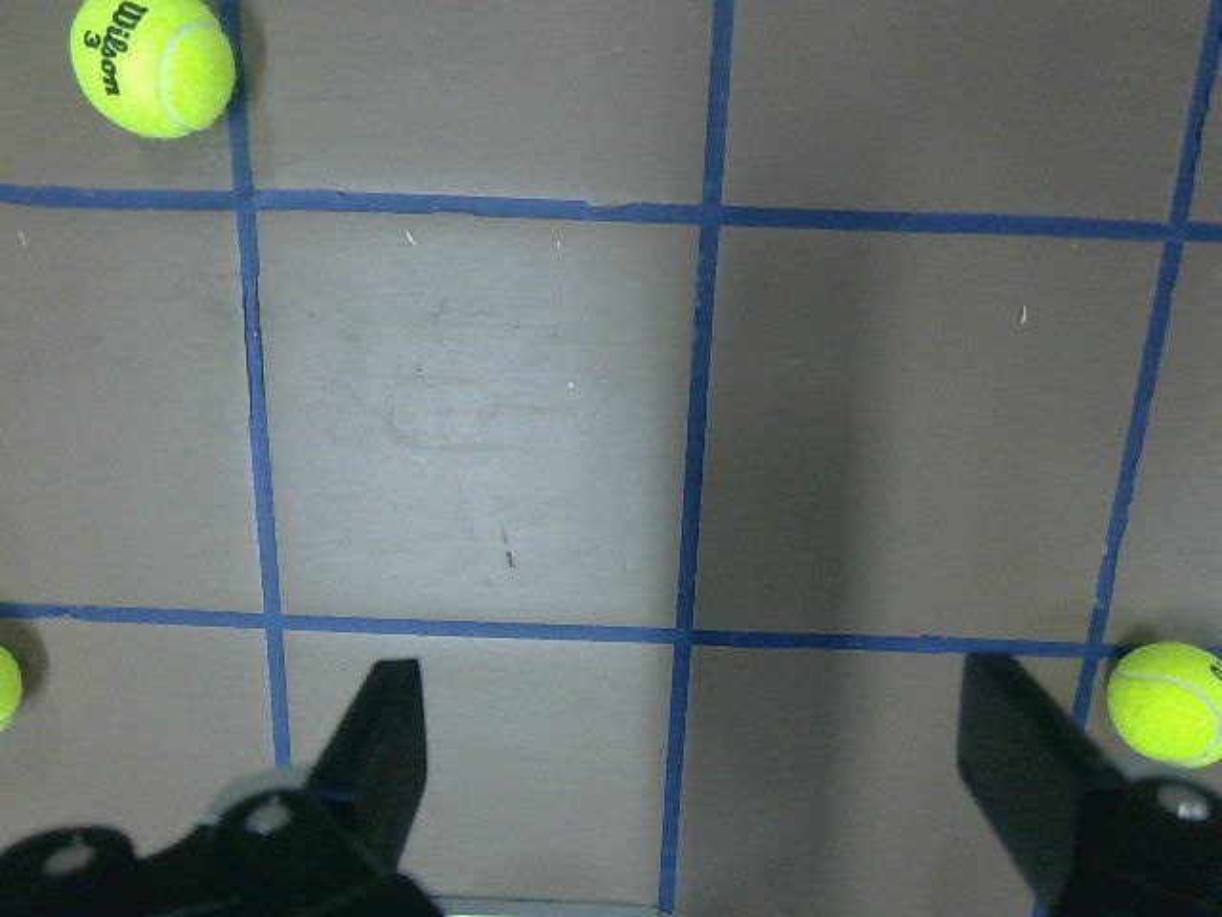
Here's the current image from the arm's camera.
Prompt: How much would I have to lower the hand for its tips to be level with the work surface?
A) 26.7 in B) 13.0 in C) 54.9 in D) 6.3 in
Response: B

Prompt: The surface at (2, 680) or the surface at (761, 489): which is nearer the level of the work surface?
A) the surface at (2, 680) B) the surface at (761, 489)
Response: B

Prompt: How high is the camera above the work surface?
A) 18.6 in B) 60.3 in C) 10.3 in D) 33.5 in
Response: A

